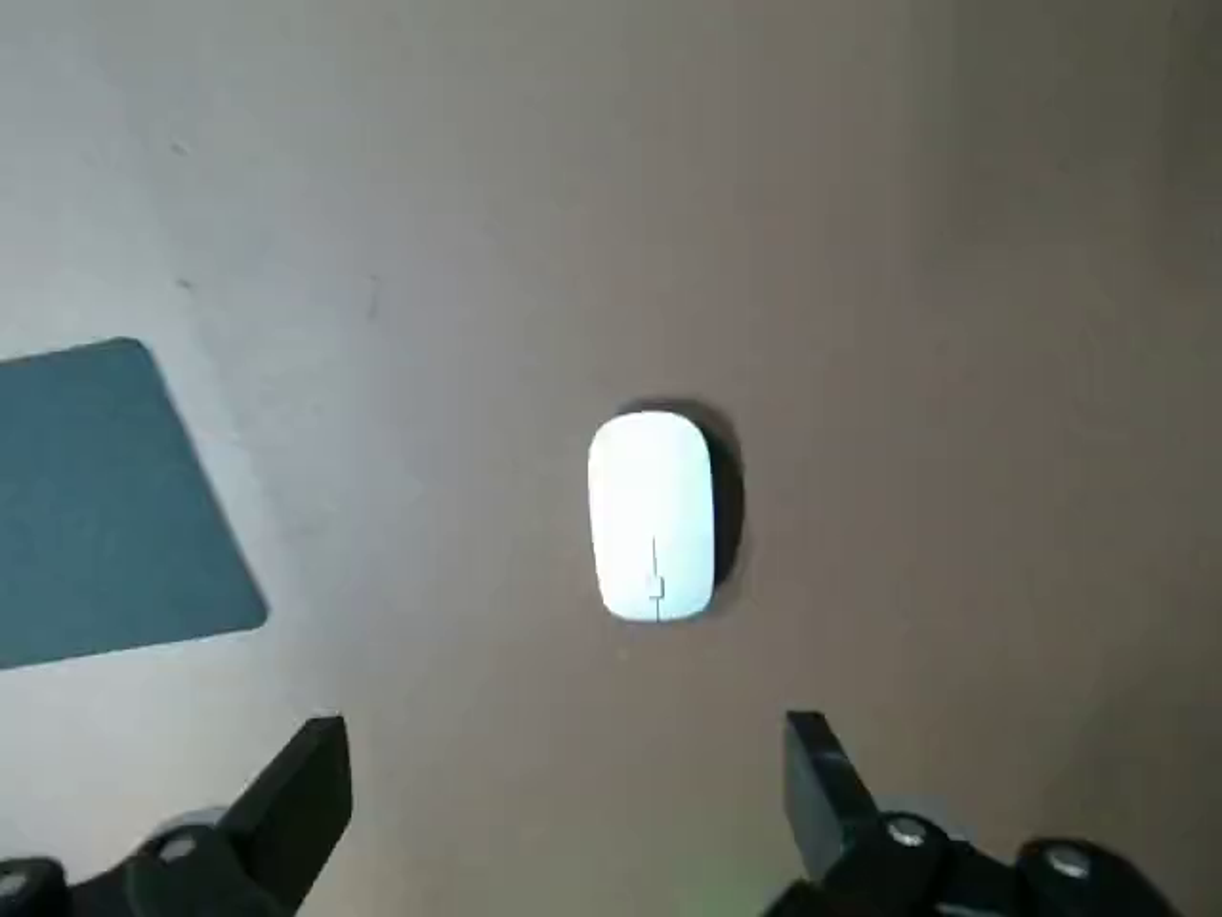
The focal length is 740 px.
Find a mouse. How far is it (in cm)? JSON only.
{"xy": [653, 514], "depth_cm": 36.1}
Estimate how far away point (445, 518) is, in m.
0.384
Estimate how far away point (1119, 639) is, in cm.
40.4
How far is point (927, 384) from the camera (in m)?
0.353
